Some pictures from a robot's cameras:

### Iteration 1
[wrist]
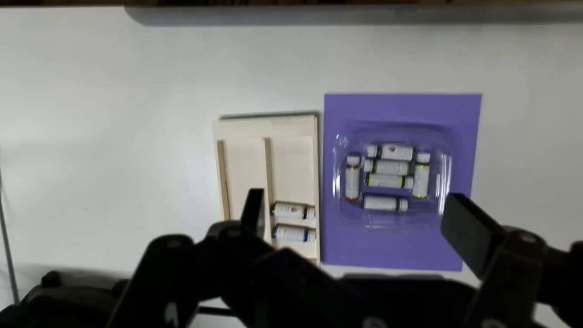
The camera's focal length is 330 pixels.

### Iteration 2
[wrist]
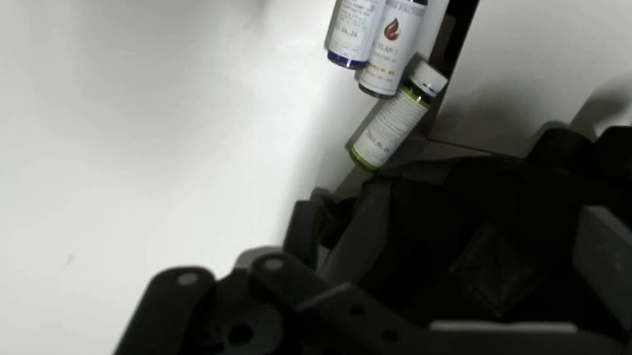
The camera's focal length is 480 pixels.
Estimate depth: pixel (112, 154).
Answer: 32cm
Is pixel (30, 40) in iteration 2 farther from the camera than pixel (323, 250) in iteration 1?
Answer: no
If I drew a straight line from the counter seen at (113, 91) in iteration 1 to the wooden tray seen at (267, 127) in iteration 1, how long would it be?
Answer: 30cm
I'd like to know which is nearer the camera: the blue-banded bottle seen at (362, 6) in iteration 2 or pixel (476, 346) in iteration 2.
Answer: pixel (476, 346) in iteration 2
